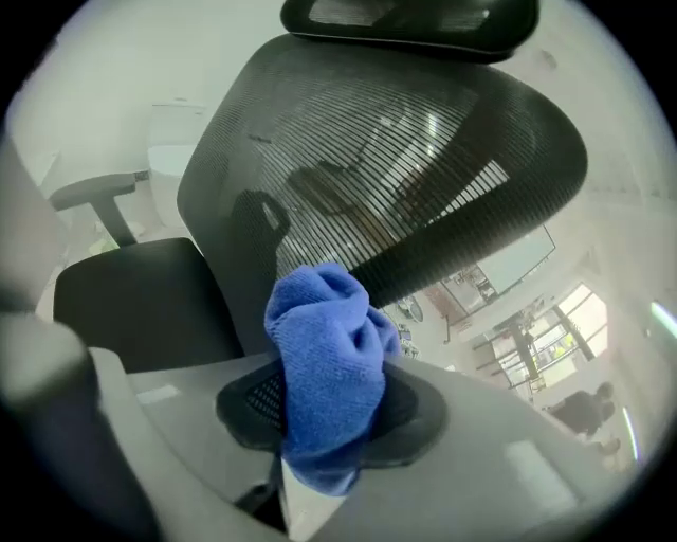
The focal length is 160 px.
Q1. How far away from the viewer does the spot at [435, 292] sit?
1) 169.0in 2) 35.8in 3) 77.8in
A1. 3)

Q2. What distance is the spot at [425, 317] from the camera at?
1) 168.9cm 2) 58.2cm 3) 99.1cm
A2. 1)

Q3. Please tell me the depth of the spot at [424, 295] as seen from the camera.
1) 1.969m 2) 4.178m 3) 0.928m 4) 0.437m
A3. 1)

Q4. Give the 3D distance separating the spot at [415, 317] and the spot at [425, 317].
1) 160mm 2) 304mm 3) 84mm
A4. 2)

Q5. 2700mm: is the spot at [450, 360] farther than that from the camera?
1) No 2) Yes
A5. 1)

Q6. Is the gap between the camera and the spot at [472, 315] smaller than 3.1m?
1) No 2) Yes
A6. 2)

